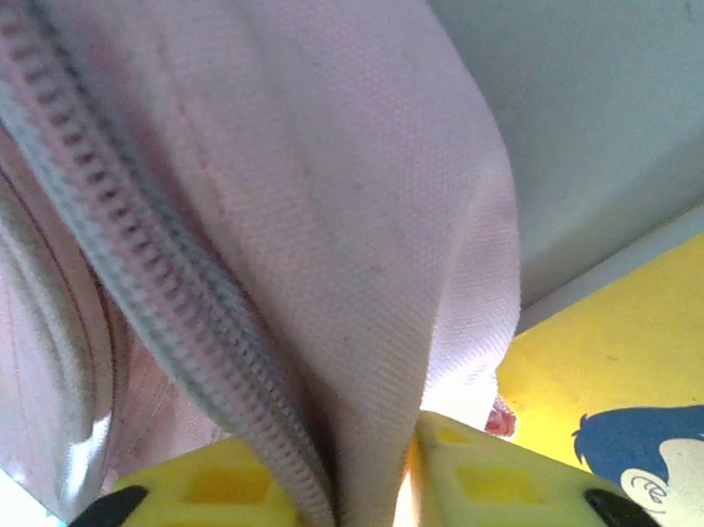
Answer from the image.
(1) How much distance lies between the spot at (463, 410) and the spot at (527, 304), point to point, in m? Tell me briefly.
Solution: From the spot at (463, 410) to the spot at (527, 304) it is 0.029 meters.
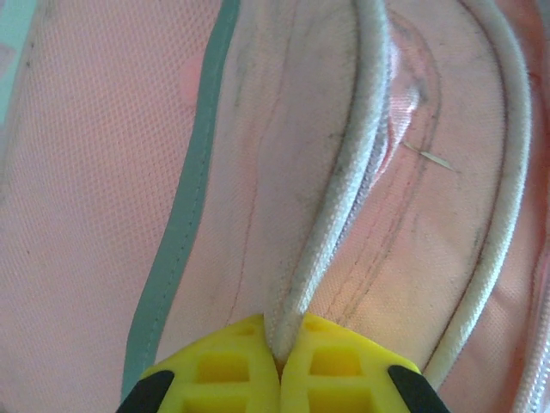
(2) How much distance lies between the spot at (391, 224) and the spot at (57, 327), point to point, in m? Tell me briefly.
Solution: From the spot at (391, 224) to the spot at (57, 327) it is 0.128 meters.
